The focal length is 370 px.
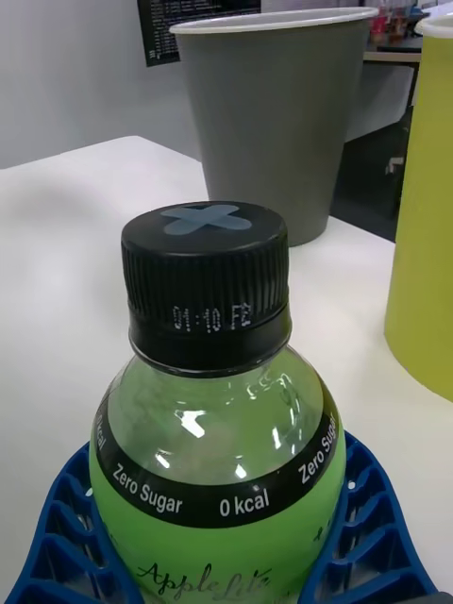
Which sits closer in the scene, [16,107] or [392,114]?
[16,107]

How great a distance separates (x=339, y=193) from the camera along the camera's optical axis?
2.242 m

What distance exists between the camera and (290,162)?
0.384 meters

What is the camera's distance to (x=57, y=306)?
0.407m

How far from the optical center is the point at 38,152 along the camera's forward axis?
1.543 m

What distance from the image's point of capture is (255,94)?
33.8 cm

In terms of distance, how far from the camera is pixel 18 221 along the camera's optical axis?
58.0cm

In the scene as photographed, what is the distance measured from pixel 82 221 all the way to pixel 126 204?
7.6 centimetres

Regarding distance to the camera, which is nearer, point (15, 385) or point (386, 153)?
point (15, 385)

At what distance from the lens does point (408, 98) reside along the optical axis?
3.135 metres

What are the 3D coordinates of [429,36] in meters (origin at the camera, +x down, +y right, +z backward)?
(-0.138, 0.106, -0.189)

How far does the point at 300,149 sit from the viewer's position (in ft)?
1.236

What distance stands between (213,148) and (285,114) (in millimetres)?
88

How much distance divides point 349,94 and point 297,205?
119mm

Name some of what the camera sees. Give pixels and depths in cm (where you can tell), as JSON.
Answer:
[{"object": "green bin", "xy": [428, 237], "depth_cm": 23.3}, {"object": "bottle", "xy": [211, 407]}, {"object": "gray bin", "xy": [275, 123], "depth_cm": 35.4}]

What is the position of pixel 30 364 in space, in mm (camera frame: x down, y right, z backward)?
(55, -177, -340)

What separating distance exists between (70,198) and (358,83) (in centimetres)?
47.9

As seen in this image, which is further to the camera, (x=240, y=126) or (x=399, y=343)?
(x=240, y=126)
